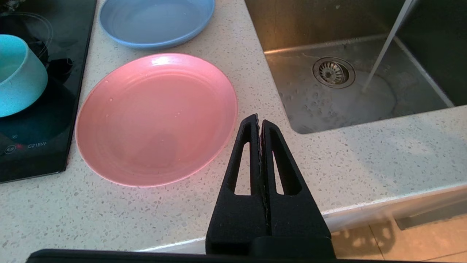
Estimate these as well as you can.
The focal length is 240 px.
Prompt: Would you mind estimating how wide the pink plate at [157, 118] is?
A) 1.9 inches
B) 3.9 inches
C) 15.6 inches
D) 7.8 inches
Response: D

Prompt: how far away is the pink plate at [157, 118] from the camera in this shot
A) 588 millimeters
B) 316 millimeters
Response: B

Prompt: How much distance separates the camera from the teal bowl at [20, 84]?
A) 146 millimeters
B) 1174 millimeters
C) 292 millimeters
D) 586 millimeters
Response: C

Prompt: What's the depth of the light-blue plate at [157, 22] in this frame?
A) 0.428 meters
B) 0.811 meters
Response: A

